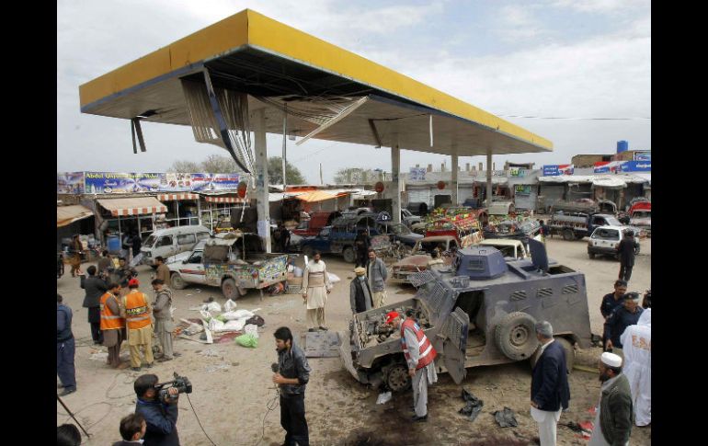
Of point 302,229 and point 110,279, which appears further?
point 302,229

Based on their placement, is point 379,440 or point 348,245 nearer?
point 379,440

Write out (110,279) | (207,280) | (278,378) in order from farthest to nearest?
1. (207,280)
2. (110,279)
3. (278,378)

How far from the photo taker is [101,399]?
6.00 m

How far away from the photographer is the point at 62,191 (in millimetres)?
18797

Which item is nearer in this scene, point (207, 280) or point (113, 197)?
point (207, 280)

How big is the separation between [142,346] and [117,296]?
102cm

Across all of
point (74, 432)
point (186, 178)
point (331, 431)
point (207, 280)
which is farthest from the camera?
point (186, 178)

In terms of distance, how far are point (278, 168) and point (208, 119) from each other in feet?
152

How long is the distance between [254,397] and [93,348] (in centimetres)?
434

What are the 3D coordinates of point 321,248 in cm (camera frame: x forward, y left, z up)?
(1667, 137, -108)

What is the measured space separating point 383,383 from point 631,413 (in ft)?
10.3

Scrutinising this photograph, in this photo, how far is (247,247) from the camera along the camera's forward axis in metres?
12.6

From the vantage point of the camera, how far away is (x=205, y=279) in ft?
37.8

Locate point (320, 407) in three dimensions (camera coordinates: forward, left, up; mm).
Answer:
(5559, 471, -2593)

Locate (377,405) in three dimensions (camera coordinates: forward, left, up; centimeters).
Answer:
(553, -33, -254)

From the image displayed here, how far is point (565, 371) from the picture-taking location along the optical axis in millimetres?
3982

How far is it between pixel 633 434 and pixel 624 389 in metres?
2.00

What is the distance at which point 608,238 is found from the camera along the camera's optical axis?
1516 cm

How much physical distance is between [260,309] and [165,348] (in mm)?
3122

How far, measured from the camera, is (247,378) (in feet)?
21.5

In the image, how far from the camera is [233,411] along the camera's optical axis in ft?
18.2

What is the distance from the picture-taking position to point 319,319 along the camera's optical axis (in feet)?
28.3
